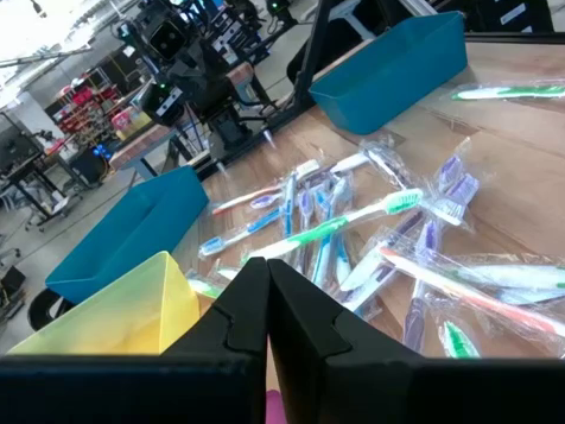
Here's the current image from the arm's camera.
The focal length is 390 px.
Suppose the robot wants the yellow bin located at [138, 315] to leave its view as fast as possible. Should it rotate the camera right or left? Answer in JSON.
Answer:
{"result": "right"}
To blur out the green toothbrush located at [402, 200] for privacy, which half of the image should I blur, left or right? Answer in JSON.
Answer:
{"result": "right"}
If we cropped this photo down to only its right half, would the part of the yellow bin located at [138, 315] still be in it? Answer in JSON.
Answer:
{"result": "no"}
